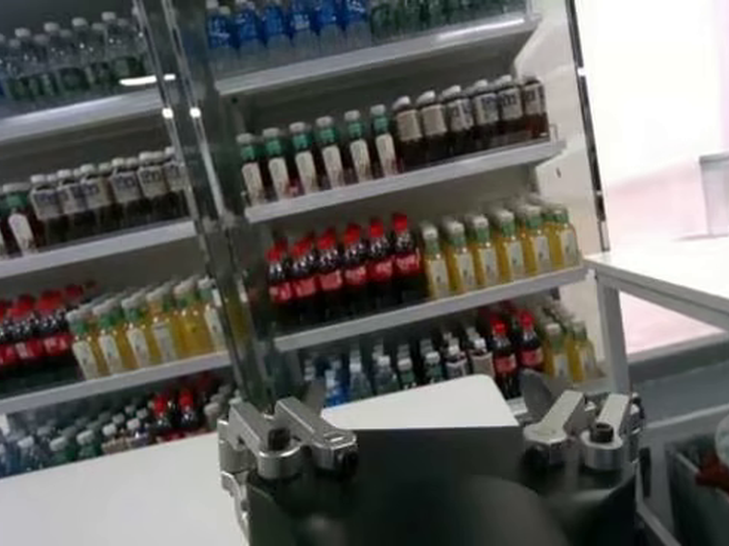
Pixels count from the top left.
Operator: Using depth, how far is point (472, 229) from point (6, 48)?
A) 1.30 m
B) 0.20 m
C) 0.37 m
D) 0.70 m
Robot: A)
Operator: point (692, 478) vs point (202, 420), which is further away
A) point (202, 420)
B) point (692, 478)
Robot: A)
Operator: For this image, determine the depth of point (64, 460).
A) 1.42 m
B) 0.83 m
C) 2.42 m
Robot: A)
Operator: What's the camera depth reading for point (6, 48)?
A) 0.64 m
B) 1.37 m
Robot: B)
Operator: Could you check if point (472, 229) is closer to the camera than 3 m?
A) Yes
B) No
Robot: A)
